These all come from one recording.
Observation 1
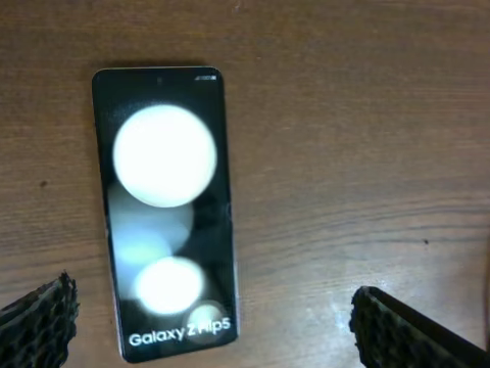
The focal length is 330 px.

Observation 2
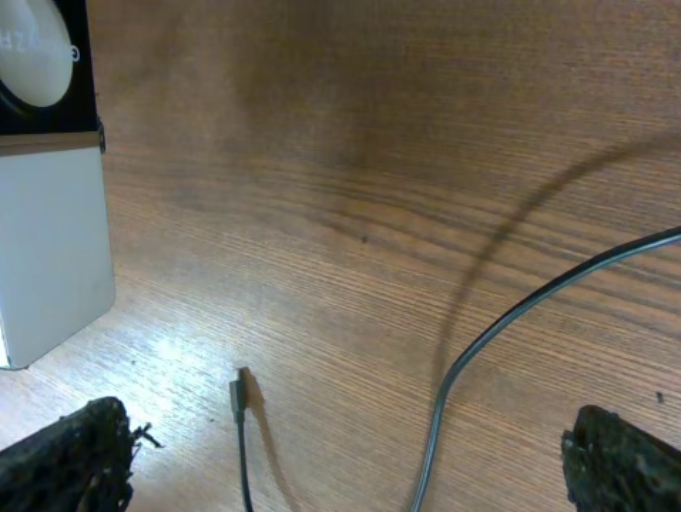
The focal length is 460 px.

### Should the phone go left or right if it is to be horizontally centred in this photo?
right

